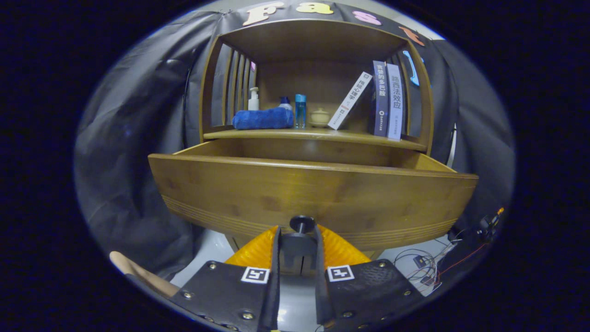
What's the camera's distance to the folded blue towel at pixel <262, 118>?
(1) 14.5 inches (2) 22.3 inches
1
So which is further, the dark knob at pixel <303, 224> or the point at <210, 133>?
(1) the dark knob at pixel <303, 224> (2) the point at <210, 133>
2
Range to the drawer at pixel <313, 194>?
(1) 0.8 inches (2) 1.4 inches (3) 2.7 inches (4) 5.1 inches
4
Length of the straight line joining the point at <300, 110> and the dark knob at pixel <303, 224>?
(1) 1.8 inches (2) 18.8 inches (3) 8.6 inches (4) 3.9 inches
2
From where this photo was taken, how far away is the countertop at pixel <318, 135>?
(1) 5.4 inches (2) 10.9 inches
2
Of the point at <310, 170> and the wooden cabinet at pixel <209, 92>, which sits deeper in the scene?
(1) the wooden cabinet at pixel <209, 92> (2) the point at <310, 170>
1
